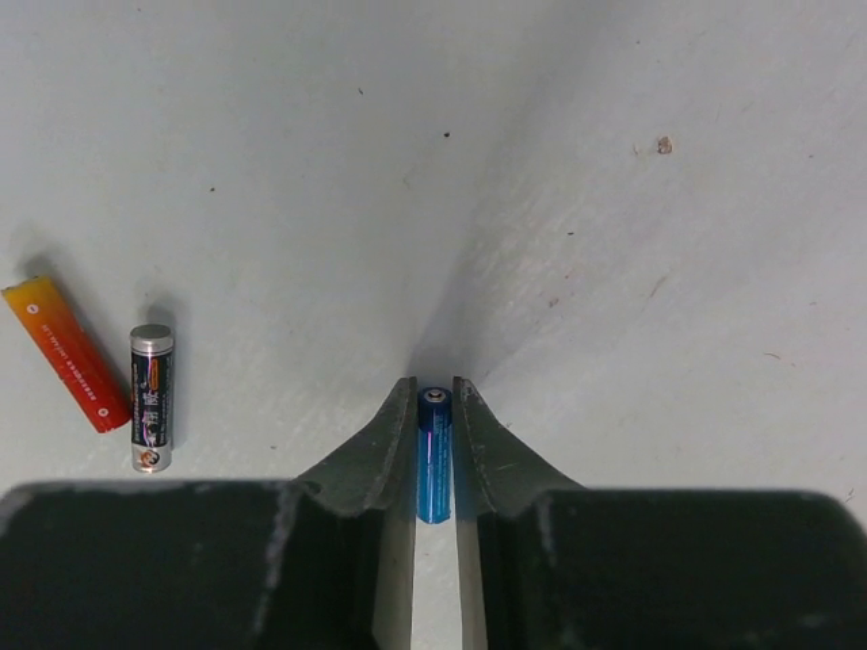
The physical length of the red-orange battery seen at <37, 304> comes to roughly four centimetres.
From where the picture was taken, the blue battery seen at <435, 400> is about fifteen centimetres away.
